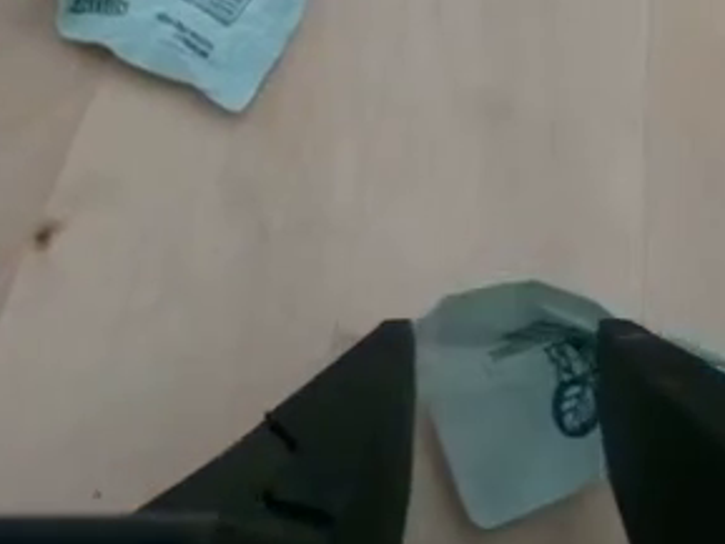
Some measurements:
Prompt: Is point [681, 472] farther from the camera than point [99, 299], or is it the other way around? Tell me briefly.
Response: Point [99, 299] is the farther one.

Prompt: Work out how far point [430, 289] is from the camera's viewpoint. Tell me briefly.
Response: It's about 125 mm away.

Prompt: depth of point [380, 241]
Tell me briefly.
Response: Estimated at 127 mm.

